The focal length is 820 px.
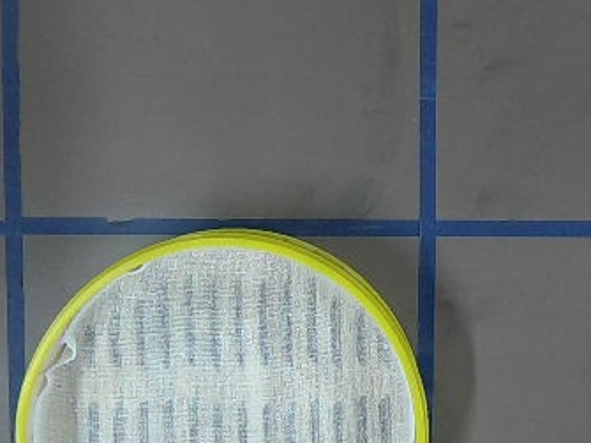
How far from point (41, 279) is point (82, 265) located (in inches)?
1.00

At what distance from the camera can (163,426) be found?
47.7 centimetres

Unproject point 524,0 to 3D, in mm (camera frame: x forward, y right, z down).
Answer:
(476, 135, -131)

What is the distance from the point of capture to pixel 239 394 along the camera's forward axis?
0.473 meters

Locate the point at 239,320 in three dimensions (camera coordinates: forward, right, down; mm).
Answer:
(471, -32, 56)

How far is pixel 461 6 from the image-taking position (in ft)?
1.575

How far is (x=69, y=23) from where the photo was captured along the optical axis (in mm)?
504

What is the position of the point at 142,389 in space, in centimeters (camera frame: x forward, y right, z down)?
(47.6, -8.6, 9.6)

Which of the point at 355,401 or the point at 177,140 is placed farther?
the point at 177,140

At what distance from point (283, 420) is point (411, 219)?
140 millimetres

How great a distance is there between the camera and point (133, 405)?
476 millimetres

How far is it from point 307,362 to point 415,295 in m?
0.077

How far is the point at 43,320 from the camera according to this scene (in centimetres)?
51.0

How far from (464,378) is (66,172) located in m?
0.268

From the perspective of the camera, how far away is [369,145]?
0.488 metres

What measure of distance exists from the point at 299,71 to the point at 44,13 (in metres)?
0.150

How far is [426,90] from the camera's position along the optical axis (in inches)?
19.04

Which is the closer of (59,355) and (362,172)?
(59,355)

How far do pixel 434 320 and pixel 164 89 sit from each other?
211 millimetres

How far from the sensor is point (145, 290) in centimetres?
46.9
